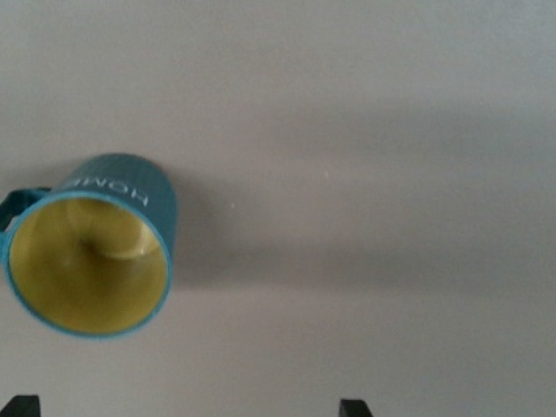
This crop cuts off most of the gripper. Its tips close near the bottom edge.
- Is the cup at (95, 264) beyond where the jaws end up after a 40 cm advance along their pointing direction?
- No.
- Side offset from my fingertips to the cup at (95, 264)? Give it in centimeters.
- 7.6 cm left.
